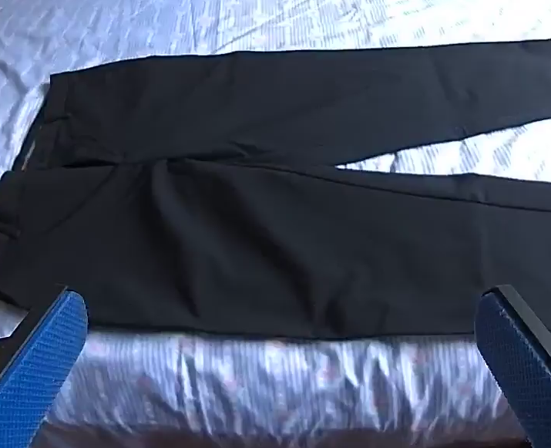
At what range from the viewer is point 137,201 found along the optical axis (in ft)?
1.908

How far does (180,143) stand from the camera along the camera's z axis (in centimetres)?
63.9

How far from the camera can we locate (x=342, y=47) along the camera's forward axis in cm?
75.9

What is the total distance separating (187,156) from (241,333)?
252 millimetres

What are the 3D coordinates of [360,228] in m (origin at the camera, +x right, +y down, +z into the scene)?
(0.099, 0.007, 0.548)

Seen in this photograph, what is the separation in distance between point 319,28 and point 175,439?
701 millimetres

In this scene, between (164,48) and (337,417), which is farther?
(164,48)

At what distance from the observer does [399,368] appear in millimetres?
488

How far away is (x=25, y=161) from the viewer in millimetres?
661

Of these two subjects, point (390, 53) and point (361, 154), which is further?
point (390, 53)

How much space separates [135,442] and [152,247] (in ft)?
0.860

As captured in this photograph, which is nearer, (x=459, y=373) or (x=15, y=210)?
(x=459, y=373)

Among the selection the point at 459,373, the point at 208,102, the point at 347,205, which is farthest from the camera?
the point at 208,102

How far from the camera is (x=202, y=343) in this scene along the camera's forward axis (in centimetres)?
50.7

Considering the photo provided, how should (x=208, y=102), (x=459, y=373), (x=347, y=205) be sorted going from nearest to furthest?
(x=459, y=373), (x=347, y=205), (x=208, y=102)

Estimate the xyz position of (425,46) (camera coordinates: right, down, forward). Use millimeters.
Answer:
(261, -299, 744)

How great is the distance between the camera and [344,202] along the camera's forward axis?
22.14 inches

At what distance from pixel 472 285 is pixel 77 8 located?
977 mm

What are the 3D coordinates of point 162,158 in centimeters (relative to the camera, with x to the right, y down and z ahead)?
(-15.2, -8.5, 61.8)

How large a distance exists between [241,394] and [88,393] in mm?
183

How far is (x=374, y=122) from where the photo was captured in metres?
0.647

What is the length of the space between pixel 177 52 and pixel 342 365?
0.589 meters

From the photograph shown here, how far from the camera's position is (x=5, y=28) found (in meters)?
0.927
